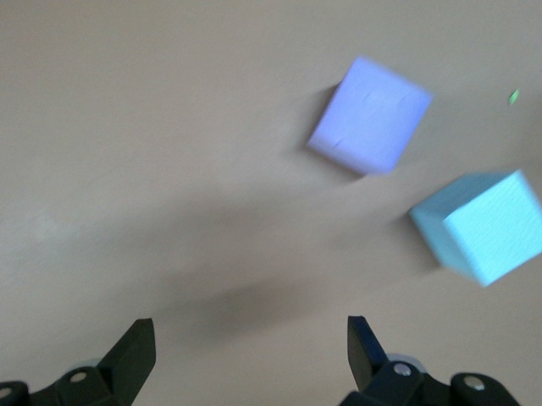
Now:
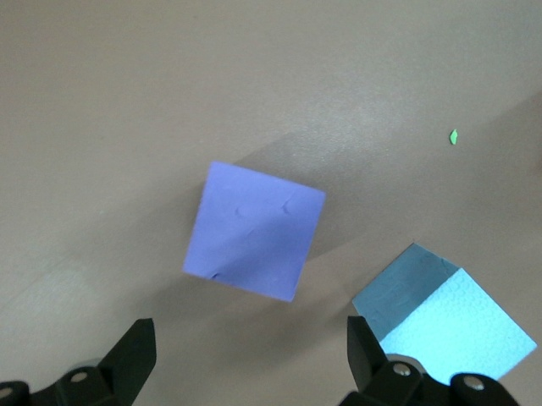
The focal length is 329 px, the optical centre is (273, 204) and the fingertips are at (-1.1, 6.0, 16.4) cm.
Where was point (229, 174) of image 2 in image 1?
[367, 69]
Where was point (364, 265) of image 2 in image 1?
[423, 185]
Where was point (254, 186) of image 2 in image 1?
[382, 82]
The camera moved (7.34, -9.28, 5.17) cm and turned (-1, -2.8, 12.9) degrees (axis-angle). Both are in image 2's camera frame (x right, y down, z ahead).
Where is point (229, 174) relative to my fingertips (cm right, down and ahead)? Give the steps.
Match in image 1: (367, 69)
Lens distortion: small
Without the rotation = (367, 69) rotated by (1, 2.8, -12.9) degrees = (351, 41)
Parallax in y = 41 - 174 = -133 px
Pixels from centre = 41 - 204 = -163 px
Depth = (focal length · move down - pixels from centre · move ahead) / parallax = (329 · (-9.28) - (-163) · 5.17) / (-133) = (-3053.12 - (-842.71)) / (-133) = -2210.41 / (-133) = 16.6 cm
Right of the camera = (x - centre x) · depth / focal length = (229 - 273) · 16.6 / 329 = -2.2 cm
Down from the camera = (y - centre y) · depth / focal length = (174 - 204) · 16.6 / 329 = -1.5 cm
Offset = (right, down, depth) - fingertips = (-2.2, -1.5, 16.6) - (-1.1, 6.0, 16.4) = (-1.1, -7.5, 0.2) cm
Would closing now pinch that exact spot? no
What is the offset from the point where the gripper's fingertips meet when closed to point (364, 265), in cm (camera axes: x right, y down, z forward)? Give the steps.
Match in image 1: (423, 185)
Lens distortion: small
Without the rotation = (423, 185) rotated by (1, 2.8, -12.9) degrees = (434, 143)
Parallax in y = 143 - 265 = -122 px
Pixels from centre = 143 - 204 = -61 px
Depth = (focal length · move down - pixels from centre · move ahead) / parallax = (329 · (-9.28) - (-61) · 5.17) / (-122) = (-3053.12 - (-315.37)) / (-122) = -2737.75 / (-122) = 22.4 cm
Right of the camera = (x - centre x) · depth / focal length = (364 - 273) · 22.4 / 329 = 6.2 cm
Down from the camera = (y - centre y) · depth / focal length = (265 - 204) · 22.4 / 329 = 4.2 cm
Offset = (right, down, depth) - fingertips = (6.2, 4.2, 22.4) - (-1.1, 6.0, 16.4) = (7.3, -1.8, 6.0) cm
Would closing now pinch that exact spot? no
